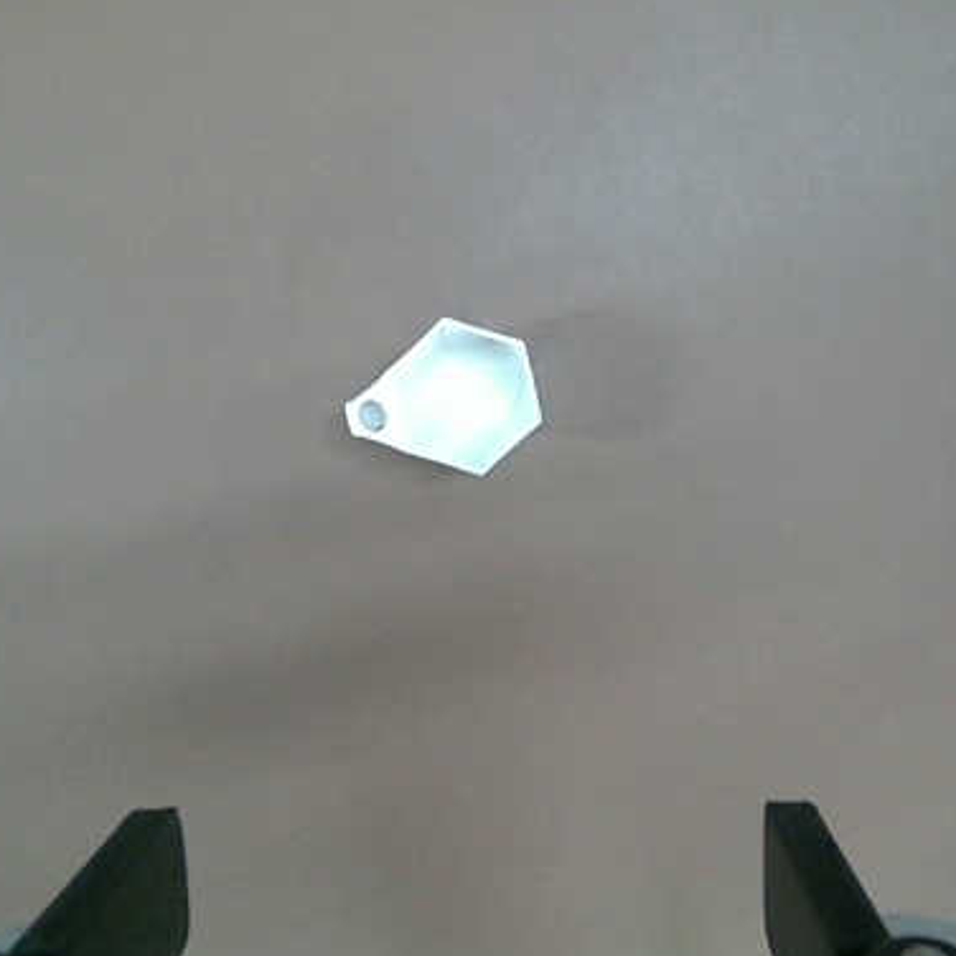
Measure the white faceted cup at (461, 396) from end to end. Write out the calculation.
Actual size ≈ 9.8 cm
Endpoints: (384, 372), (539, 421)
Size in pixels = √((539 - 384)² + (421 - 372)²) = 163 px
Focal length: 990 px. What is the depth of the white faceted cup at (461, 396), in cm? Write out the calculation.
Distance from the camera = focal length · actual size / size in pixels = 990 · 9.8 / 163 = 59.5 cm
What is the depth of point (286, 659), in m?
0.66
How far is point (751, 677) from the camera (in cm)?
65.6
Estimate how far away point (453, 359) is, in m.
0.60
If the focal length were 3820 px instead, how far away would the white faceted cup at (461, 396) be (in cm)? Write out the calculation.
Distance from the camera = focal length · actual size / size in pixels = 3820 · 9.8 / 163 = 229.7 cm
